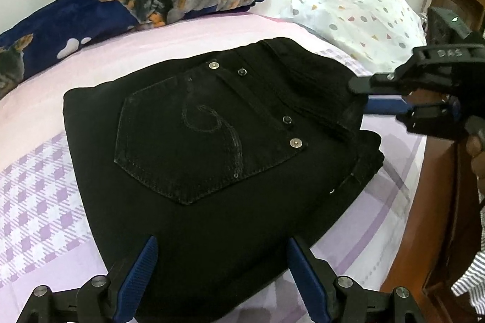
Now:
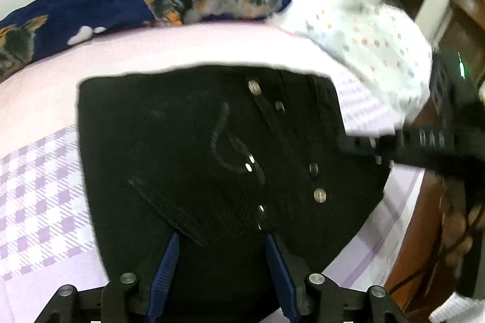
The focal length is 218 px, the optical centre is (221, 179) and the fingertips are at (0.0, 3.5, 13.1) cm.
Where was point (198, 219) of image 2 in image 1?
[187, 185]
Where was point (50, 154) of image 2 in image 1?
[48, 158]
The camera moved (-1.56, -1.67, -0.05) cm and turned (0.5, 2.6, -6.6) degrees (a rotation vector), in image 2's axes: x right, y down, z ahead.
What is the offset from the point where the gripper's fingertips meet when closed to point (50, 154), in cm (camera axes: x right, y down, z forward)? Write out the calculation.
In image 1: (48, 158)
Lens distortion: too large to triangulate
Depth by eye ≈ 16.8 cm
Right of the camera ≈ -17.1 cm
Down from the camera ≈ -2.5 cm
From the fingertips = (right, down, depth) − fingertips = (-17.1, -2.5, 16.8) − (0.0, 3.5, 13.1) = (-17.1, -6.0, 3.7) cm
Between the fingers? no
